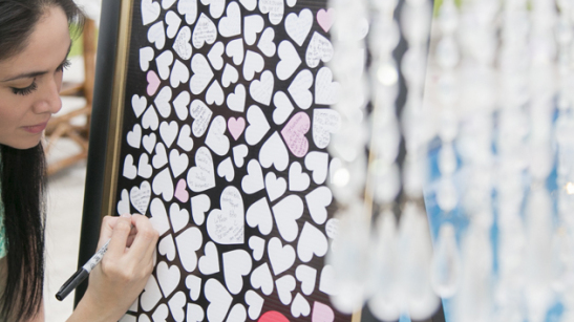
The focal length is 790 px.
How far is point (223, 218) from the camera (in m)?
1.181
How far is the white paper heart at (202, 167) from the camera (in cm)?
121.8
